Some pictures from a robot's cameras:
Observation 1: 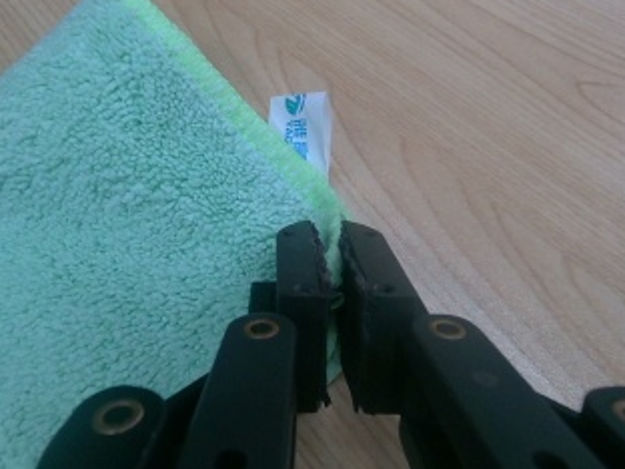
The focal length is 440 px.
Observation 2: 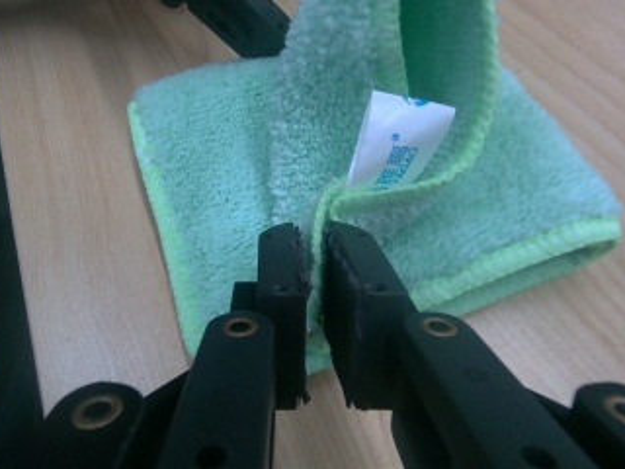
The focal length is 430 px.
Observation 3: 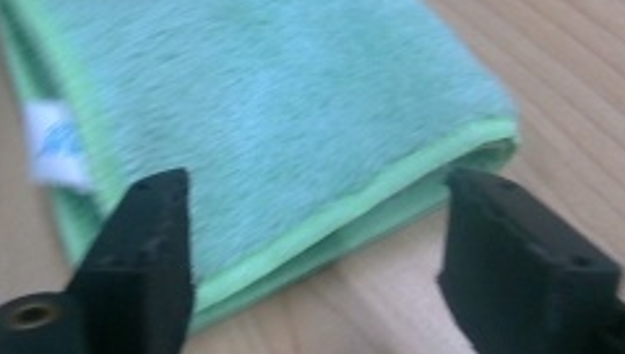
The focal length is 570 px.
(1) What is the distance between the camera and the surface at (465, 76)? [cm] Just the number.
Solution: 15.7
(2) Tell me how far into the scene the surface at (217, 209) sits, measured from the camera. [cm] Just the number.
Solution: 14.5
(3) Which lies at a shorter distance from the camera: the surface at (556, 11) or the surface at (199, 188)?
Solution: surface at (199, 188)
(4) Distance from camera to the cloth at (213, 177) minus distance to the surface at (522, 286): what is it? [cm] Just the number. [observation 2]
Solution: 2.2
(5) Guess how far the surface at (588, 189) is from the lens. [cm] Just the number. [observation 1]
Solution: 12.1
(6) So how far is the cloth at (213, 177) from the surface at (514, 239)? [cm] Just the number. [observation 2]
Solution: 9.8
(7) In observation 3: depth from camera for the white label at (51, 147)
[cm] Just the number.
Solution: 15.6
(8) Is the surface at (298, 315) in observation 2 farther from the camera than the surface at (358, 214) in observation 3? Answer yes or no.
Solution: No
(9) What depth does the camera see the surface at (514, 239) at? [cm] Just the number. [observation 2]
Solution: 11.6
